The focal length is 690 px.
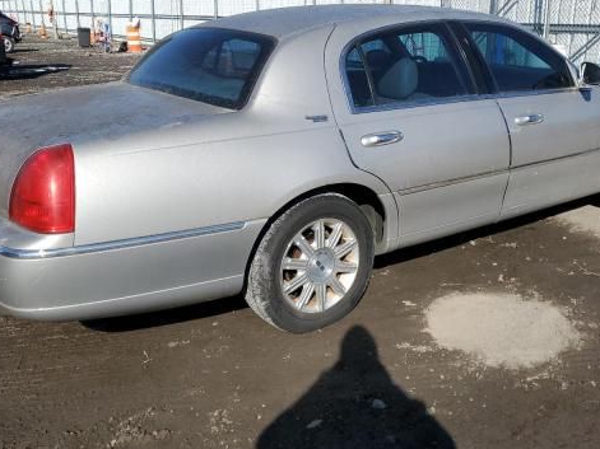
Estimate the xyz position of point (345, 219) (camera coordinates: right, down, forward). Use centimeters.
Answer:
(24, -3, 364)

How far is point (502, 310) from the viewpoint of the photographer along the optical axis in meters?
3.95

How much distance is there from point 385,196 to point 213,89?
108cm

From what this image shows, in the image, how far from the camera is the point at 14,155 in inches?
122

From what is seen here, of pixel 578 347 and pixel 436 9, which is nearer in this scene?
pixel 578 347

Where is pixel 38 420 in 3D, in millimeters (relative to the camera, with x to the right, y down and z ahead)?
(-1116, 839, 2990)

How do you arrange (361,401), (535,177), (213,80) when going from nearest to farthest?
(361,401) → (213,80) → (535,177)

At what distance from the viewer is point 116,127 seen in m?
3.14

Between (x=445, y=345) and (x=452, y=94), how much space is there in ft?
4.87

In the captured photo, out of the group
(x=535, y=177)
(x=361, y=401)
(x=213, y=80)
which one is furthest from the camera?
(x=535, y=177)

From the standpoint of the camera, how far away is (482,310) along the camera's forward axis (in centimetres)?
396

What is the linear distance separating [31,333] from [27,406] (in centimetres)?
74

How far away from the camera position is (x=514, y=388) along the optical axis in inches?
124

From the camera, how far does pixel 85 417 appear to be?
3.00 metres

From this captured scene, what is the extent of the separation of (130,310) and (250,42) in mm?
1589

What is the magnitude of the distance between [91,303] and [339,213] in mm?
1309

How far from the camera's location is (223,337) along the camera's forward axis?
3.67 metres

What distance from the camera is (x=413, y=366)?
3.35 metres

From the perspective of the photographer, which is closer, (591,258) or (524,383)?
(524,383)

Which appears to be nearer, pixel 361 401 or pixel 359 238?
pixel 361 401

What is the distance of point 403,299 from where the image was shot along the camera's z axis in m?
4.11

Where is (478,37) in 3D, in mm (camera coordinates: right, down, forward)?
(1116, -1171, 4289)

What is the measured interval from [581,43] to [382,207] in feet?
33.1
